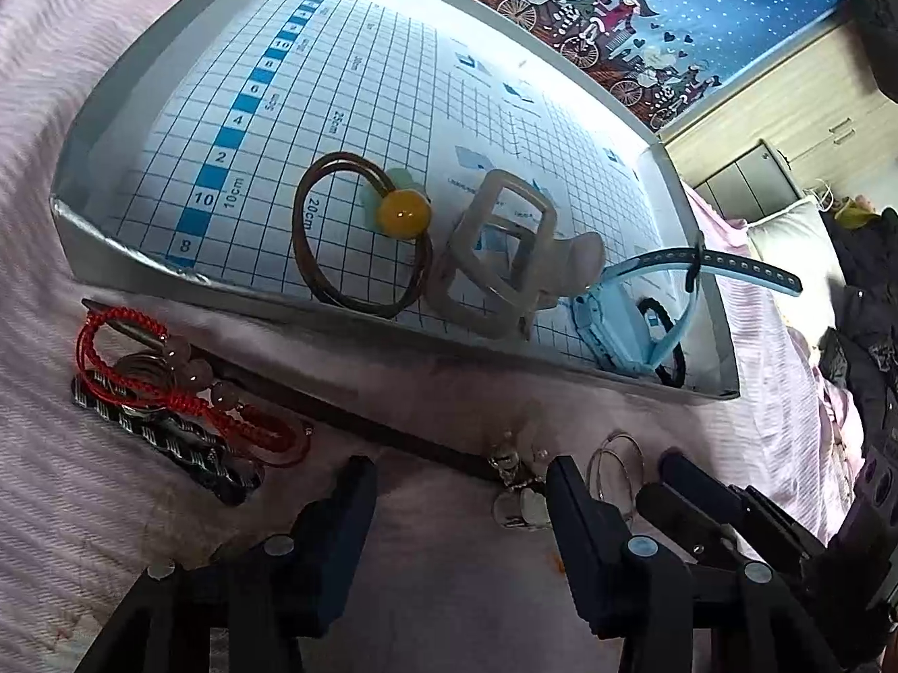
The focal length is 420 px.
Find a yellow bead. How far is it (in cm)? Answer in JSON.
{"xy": [403, 212], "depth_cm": 12.8}
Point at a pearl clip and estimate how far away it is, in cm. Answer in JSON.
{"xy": [517, 499], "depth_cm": 13.1}
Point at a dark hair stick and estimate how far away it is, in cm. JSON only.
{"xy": [350, 419], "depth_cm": 11.7}
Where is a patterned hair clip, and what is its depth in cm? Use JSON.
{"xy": [166, 438], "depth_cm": 8.1}
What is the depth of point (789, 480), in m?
0.316
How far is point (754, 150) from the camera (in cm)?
91.2
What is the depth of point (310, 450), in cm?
10.8
